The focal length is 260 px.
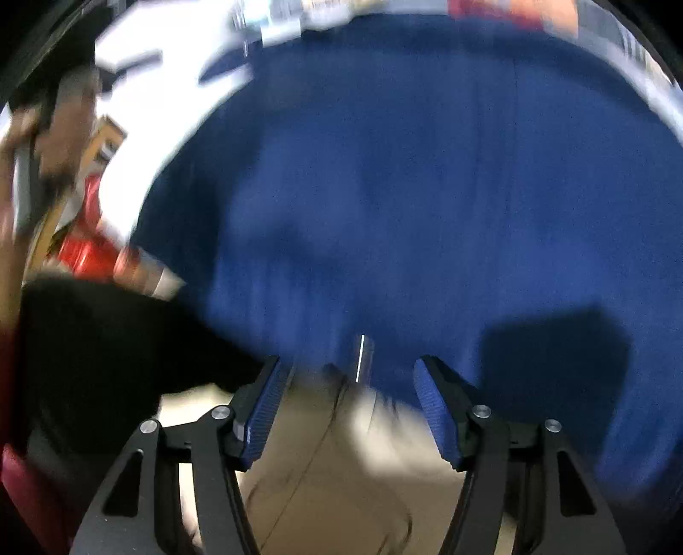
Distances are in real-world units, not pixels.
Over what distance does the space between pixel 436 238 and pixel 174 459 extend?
0.144 m

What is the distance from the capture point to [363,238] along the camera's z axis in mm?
139

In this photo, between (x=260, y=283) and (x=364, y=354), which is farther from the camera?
(x=260, y=283)

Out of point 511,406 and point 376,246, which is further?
point 376,246

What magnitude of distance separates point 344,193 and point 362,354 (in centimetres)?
9.2

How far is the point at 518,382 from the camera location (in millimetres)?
100

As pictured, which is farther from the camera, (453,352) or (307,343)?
(307,343)

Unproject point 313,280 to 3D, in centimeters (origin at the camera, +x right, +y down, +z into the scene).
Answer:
(-1.8, -0.6, 14.3)

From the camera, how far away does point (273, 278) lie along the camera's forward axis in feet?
0.497

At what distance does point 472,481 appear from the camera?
44mm

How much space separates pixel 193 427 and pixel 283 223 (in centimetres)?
12.5

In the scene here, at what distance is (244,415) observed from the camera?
0.070 metres

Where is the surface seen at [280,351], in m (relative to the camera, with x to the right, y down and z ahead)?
(-0.037, 0.033, 0.141)

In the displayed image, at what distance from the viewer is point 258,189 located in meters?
0.164

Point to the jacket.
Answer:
[427,192]

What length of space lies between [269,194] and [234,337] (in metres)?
0.097

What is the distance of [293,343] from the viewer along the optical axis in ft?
0.458

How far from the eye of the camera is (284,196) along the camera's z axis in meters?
0.157
